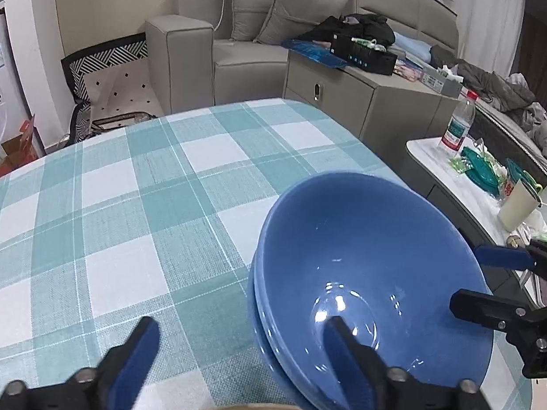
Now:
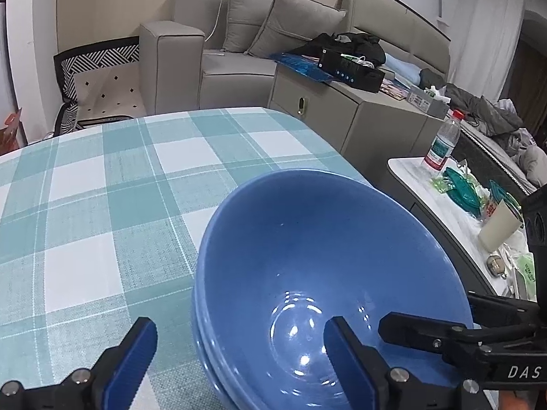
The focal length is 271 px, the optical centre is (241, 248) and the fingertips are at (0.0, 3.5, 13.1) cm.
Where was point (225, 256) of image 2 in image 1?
[274, 256]
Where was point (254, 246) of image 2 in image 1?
[296, 243]
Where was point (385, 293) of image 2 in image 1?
[413, 281]
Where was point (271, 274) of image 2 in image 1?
[311, 267]
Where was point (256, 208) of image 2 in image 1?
[300, 212]
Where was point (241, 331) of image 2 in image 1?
[290, 320]
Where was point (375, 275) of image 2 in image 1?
[404, 264]
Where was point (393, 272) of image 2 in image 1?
[421, 261]
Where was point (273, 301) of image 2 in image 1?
[313, 292]
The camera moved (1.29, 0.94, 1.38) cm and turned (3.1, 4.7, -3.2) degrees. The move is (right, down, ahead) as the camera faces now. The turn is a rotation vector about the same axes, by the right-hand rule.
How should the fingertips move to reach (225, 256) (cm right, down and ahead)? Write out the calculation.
In image 1: (274, 256)
Lens distortion: small
Corrected for the turn = (274, 256) rotated by (-3.1, -4.7, 3.2) degrees = (251, 272)
Shift in x = 251 − 225 = 26 px
Pixels from centre = 251 − 241 = 10 px
Depth = (focal length × move right − pixels from centre × move ahead) ÷ shift = (271 × 1.29 − 10 × 1.38) ÷ 26 = (349.59 − 13.8) ÷ 26 = 335.79 ÷ 26 = 12.9 cm
Right of the camera = (x − centre x) × depth ÷ focal length = (225 − 241) × 12.9 ÷ 271 = -0.8 cm
Down from the camera = (y − centre y) × depth ÷ focal length = (256 − 248) × 12.9 ÷ 271 = 0.4 cm
From the fingertips = (right, down, depth) − fingertips = (-0.8, 0.4, 12.9) − (0.0, 3.5, 13.1) = (-0.8, -3.1, -0.2) cm
Is that point where the fingertips would close? no
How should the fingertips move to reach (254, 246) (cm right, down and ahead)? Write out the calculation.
In image 1: (296, 243)
Lens distortion: small
Corrected for the turn = (296, 243) rotated by (-3.1, -4.7, 3.2) degrees = (273, 260)
Shift in x = 273 − 254 = 19 px
Pixels from centre = 273 − 241 = 32 px
Depth = (focal length × move right − pixels from centre × move ahead) ÷ shift = (271 × 1.29 − 32 × 1.38) ÷ 19 = (349.59 − 44.16) ÷ 19 = 305.43 ÷ 19 = 16.1 cm
Right of the camera = (x − centre x) × depth ÷ focal length = (254 − 241) × 16.1 ÷ 271 = 0.8 cm
Down from the camera = (y − centre y) × depth ÷ focal length = (246 − 248) × 16.1 ÷ 271 = -0.1 cm
From the fingertips = (right, down, depth) − fingertips = (0.8, -0.1, 16.1) − (0.0, 3.5, 13.1) = (0.8, -3.6, 3.0) cm
Is that point where the fingertips would close? no
